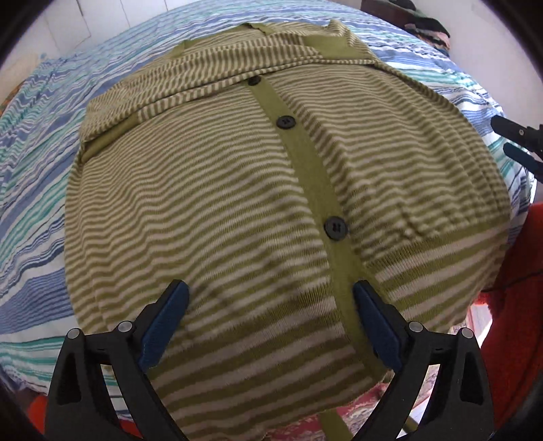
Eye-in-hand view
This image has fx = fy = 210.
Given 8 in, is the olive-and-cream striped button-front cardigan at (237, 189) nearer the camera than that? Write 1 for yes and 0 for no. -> 1
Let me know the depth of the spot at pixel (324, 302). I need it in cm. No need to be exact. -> around 11 cm
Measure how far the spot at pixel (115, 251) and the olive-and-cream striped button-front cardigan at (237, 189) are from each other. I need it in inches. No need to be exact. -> around 5 in
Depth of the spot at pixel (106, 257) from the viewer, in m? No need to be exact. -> around 0.14 m
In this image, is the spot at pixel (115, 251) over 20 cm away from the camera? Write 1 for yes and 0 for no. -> 0
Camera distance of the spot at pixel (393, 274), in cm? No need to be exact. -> around 12 cm
